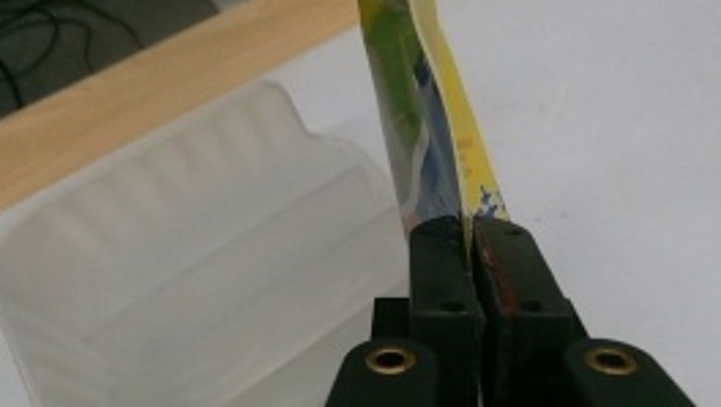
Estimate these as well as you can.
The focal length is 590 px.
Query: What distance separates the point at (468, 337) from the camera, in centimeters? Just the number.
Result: 7.8
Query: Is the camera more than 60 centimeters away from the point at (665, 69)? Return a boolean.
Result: False
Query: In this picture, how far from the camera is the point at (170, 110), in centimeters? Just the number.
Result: 39.1
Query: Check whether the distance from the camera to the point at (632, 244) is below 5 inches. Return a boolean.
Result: False
